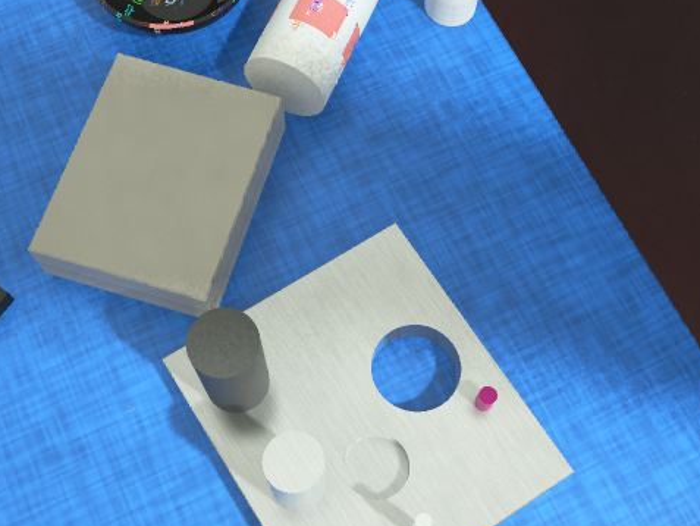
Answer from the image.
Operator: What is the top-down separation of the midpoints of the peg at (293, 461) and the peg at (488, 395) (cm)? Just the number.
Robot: 8.6
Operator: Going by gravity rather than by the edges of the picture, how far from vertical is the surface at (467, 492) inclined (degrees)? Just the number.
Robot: 90
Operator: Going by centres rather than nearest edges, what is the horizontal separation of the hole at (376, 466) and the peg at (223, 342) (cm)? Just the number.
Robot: 6.9
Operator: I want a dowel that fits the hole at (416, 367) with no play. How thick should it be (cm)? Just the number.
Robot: 3.9
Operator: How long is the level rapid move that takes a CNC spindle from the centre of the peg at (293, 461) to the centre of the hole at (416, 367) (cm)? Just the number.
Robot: 7.1
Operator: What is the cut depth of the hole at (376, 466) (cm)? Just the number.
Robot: 0.7
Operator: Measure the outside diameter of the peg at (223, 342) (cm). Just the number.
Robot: 2.7
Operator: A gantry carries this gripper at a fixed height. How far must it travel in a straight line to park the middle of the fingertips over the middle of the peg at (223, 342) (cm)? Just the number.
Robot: 11.0
